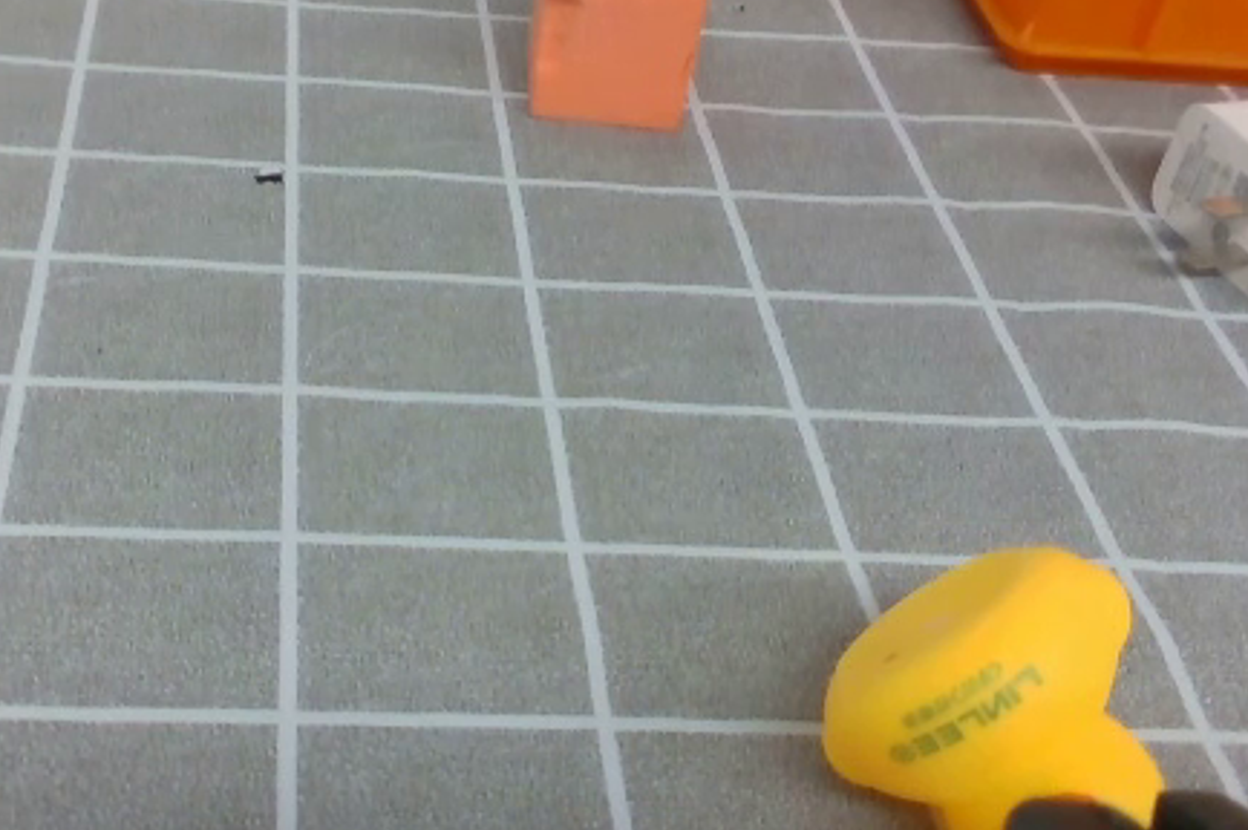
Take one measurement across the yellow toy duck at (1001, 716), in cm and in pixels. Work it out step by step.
Real size ≈ 4.1 cm
Edges: (842, 779), (1116, 671)
Size in pixels = sqrt((1116 - 842)^2 + (779 - 671)^2) = 295 px
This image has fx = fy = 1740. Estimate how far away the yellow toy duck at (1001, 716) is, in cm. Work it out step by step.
Distance = focal length * real size / size in pixels = 1740 * 4.1 / 295 = 24.2 cm
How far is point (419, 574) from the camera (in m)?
0.294
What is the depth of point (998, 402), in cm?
34.7
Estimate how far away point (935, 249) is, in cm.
39.0
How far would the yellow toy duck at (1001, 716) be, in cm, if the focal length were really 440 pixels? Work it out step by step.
Distance = focal length * real size / size in pixels = 440 * 4.1 / 295 = 6.1 cm
